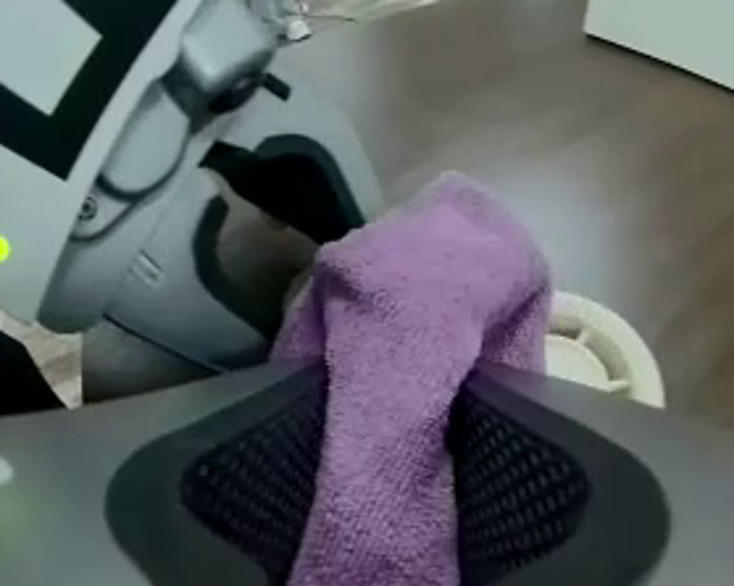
- pixel column 582, row 219 vs the cream fan near column 614, row 353 farther: pixel column 582, row 219
- pixel column 593, row 329 vs the purple cloth near column 411, row 314 farther: pixel column 593, row 329
- pixel column 432, row 14 vs pixel column 32, row 264 farther: pixel column 432, row 14
- pixel column 188, row 411 vs pixel column 148, row 248 farther: pixel column 148, row 248
- camera-to-pixel column 624, row 127 distance (cm): 22.4
